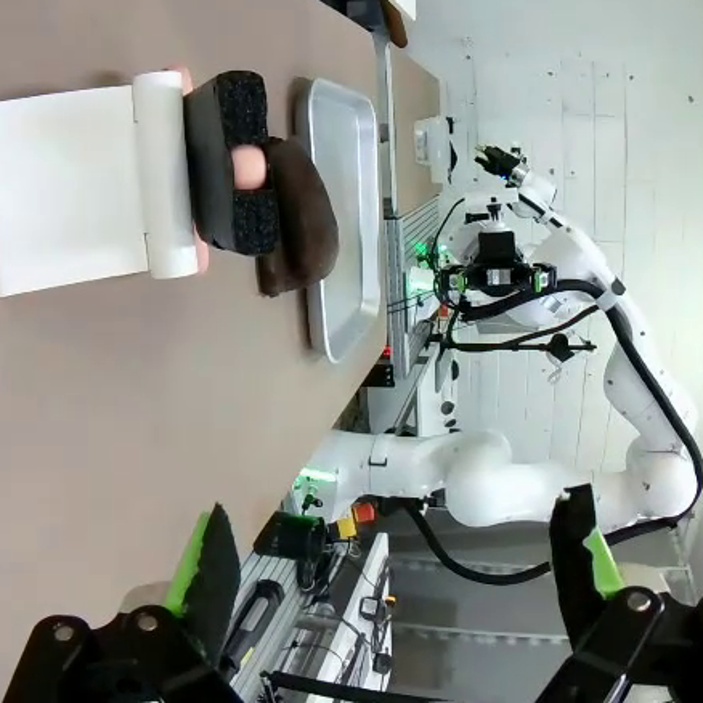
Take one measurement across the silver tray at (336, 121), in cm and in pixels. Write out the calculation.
Actual size ≈ 36.5 cm
Edge pixels: (333, 84), (350, 350)
Size in pixels = √((350 − 333)² + (350 − 84)²) = 267 px
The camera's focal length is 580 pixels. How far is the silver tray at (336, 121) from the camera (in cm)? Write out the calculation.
Depth = focal length × actual size / size in pixels = 580 × 36.5 / 267 = 79.3 cm
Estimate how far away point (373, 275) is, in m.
0.97
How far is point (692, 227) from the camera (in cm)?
324.8
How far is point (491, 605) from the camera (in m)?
3.45
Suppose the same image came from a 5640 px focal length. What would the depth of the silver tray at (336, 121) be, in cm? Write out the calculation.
Depth = focal length × actual size / size in pixels = 5640 × 36.5 / 267 = 771.0 cm
